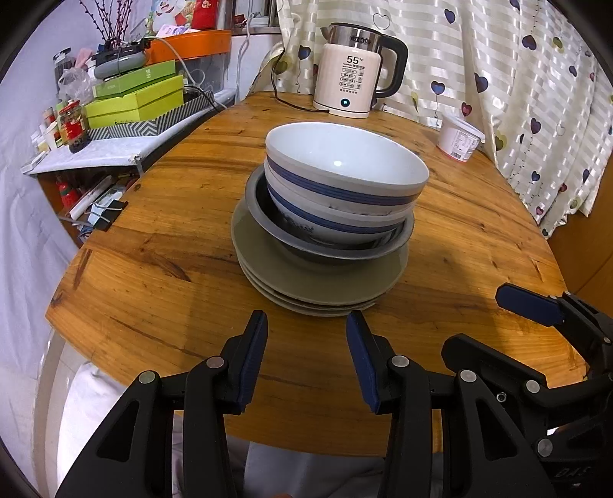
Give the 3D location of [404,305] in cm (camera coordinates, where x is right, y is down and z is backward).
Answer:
(8.8, 4.3, -19.1)

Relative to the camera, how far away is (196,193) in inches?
9.96

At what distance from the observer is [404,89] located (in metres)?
0.52

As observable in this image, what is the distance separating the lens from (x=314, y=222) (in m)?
0.13

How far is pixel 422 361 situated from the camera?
0.525 feet

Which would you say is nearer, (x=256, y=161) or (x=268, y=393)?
(x=268, y=393)

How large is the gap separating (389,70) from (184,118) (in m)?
0.53

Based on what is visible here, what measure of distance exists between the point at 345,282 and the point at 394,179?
0.291 feet

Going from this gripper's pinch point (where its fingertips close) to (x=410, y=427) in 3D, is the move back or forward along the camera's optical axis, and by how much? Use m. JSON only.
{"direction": "back", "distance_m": 0.083}

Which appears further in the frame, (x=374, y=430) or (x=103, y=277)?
(x=103, y=277)

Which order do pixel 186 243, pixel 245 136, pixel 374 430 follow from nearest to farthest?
pixel 374 430 < pixel 186 243 < pixel 245 136

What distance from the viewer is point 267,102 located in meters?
0.50

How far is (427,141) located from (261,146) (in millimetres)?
415

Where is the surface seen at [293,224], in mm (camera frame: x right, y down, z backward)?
(-7, -20, -144)

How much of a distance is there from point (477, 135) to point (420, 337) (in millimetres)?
479

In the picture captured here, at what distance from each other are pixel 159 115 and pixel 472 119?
90.1 cm

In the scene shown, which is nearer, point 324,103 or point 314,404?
point 314,404

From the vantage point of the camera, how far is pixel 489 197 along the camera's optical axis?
0.35 meters

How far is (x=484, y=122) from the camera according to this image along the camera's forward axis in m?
0.47

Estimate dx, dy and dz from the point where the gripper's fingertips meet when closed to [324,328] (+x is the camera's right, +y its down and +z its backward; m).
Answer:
(0.015, 0.020, -0.042)

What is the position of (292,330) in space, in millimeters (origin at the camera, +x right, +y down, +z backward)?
(-9, 55, -170)

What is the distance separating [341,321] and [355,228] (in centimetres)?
8.2

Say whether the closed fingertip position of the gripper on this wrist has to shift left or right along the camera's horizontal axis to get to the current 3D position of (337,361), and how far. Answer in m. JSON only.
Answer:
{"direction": "right", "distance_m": 0.024}

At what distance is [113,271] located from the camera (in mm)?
176

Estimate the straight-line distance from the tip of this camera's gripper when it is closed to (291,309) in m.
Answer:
0.04

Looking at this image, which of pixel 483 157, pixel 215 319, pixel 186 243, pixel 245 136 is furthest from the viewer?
pixel 483 157

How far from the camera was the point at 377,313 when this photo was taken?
0.18 metres
